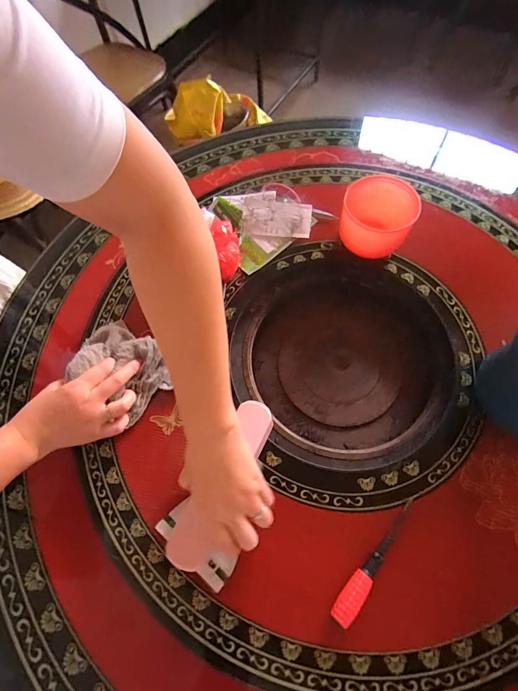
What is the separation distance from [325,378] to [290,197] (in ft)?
1.060

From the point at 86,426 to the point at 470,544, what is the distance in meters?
0.474

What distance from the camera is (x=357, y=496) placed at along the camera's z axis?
408 mm

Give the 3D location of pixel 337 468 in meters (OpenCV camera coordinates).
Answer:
(0.102, 0.158, 0.425)

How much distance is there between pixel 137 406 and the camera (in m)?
0.451

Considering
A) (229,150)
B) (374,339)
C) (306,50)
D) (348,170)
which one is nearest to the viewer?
(374,339)

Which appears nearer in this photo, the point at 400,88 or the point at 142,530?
the point at 142,530

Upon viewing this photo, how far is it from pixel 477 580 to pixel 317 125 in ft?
2.756

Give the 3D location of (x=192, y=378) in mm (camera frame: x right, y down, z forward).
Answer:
(-66, 32, 326)

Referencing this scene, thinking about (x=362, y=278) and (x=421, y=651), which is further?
(x=362, y=278)

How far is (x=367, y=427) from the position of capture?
1.633 ft

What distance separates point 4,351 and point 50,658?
0.438 metres

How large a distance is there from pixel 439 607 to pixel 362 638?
89 mm

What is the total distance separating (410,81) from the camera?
198.7 centimetres

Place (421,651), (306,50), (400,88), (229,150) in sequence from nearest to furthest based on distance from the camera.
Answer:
(421,651), (229,150), (306,50), (400,88)

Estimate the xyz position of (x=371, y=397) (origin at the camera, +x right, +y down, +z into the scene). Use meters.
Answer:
(0.175, 0.081, 0.514)

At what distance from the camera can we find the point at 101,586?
2.007 ft

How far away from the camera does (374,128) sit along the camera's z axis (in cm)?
90.2

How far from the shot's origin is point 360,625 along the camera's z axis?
0.361m

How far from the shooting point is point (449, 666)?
34.2 cm

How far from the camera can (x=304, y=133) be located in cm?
73.1

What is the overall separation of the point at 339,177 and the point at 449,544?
1.995 feet
